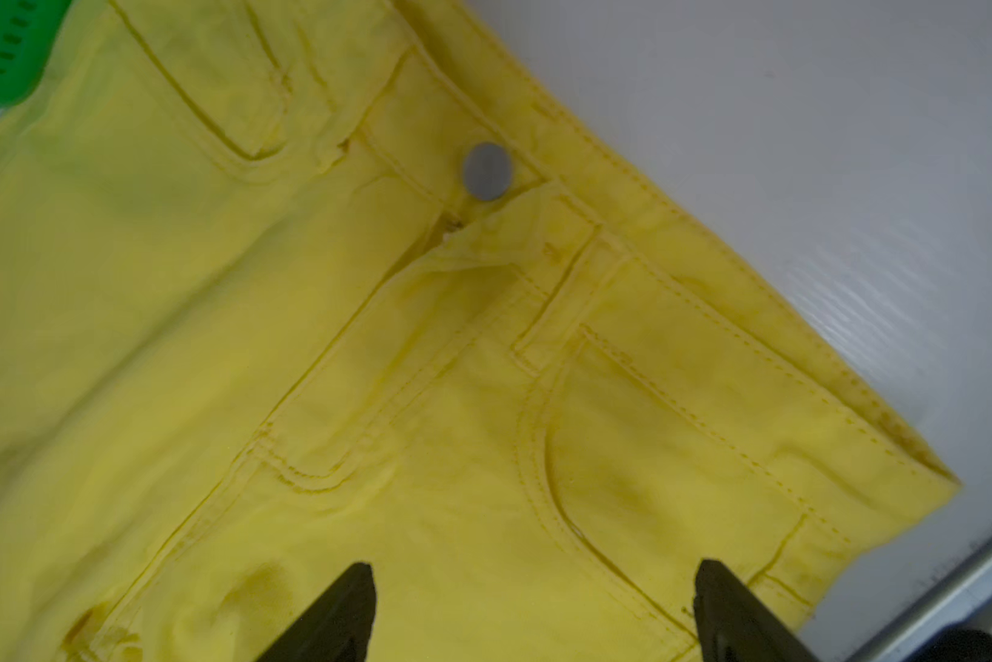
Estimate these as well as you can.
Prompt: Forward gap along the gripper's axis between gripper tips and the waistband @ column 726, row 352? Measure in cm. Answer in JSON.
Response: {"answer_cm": 6.5}

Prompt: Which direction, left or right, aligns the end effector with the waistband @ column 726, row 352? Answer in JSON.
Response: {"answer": "right"}

